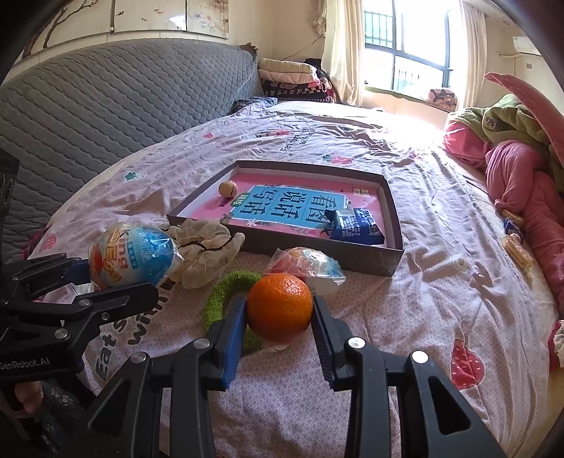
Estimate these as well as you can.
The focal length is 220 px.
Which of the gray tray at (393,211) and the orange at (279,307) is the camera farther from? Answer: the gray tray
Give the depth of point (422,210) relative to the camera. Roughly is fine. Spell it out. Answer: thirty-three centimetres
Need depth of point (252,300) from the camera. Roughly is fine. Spell it out. Answer: eleven centimetres
Figure out the depth difference between point (327,166) and the closer point (397,259)
Roughly is fine. Spell it out. Answer: eighteen centimetres
Less than 15 centimetres between the lens and point (294,308)? (yes/no) Answer: yes
What distance is point (433,169) from the camera at? Roughly is fine. Spell it out. Answer: forty-six centimetres
please estimate depth for point (246,201)
Roughly is fine. Spell it out. Answer: thirty-five centimetres
